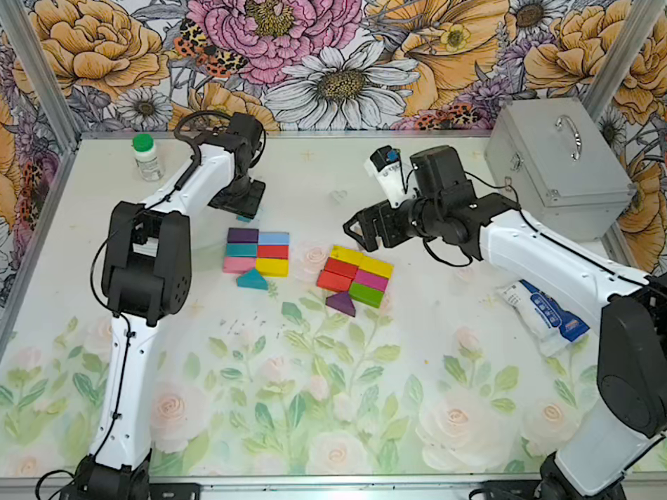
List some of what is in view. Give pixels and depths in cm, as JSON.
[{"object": "magenta block", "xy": [366, 278], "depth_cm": 98.9}, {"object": "teal block", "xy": [253, 279], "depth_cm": 98.0}, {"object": "red block", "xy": [344, 269], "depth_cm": 100.2}, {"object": "yellow block long", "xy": [366, 264], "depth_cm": 101.9}, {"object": "purple triangle block", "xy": [340, 301], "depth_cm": 95.0}, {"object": "red block", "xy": [326, 279], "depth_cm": 98.5}]
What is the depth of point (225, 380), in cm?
88.2
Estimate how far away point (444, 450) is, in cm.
81.3
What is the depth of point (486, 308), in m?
0.969
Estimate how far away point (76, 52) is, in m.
1.108
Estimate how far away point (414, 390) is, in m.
0.872
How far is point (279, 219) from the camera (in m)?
1.088
